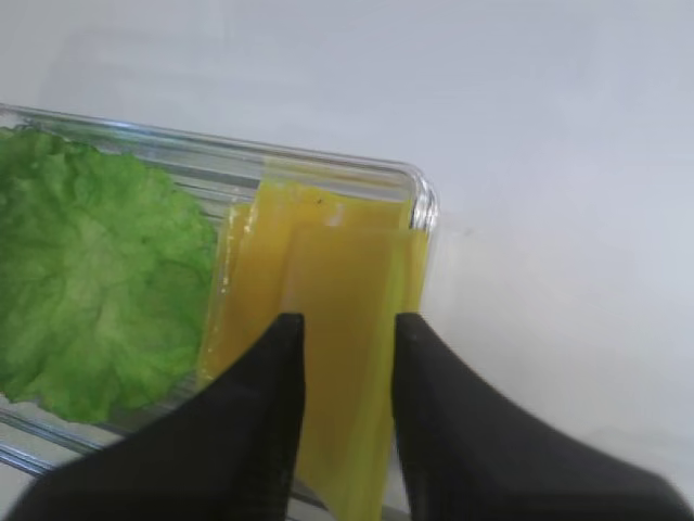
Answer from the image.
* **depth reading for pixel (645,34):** 209 mm.
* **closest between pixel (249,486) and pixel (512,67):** Pixel (249,486).
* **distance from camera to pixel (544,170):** 216 mm.
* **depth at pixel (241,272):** 213 mm.
